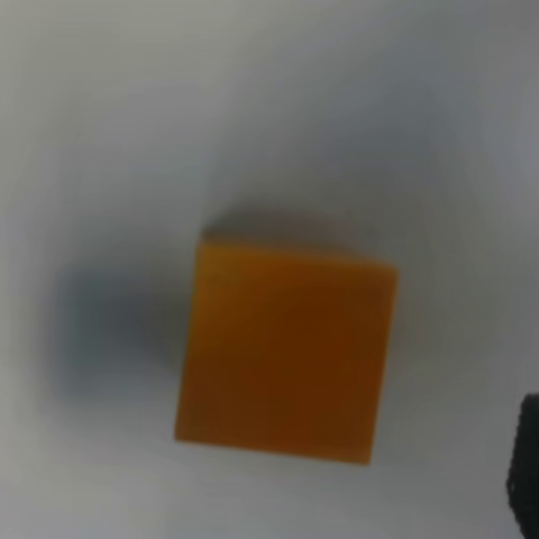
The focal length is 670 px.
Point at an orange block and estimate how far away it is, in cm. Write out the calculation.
Pixel: (284, 347)
Edge pixels: (188, 334), (386, 359)
Span in pixels = √((386 - 188)² + (359 - 334)²) = 200 px
True span ≈ 4.0 cm
Depth = focal length × true span / span in pixels = 670 × 4.0 / 200 = 13.4 cm
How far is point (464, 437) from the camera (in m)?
0.179
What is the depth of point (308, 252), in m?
0.175
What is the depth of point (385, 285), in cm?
13.6
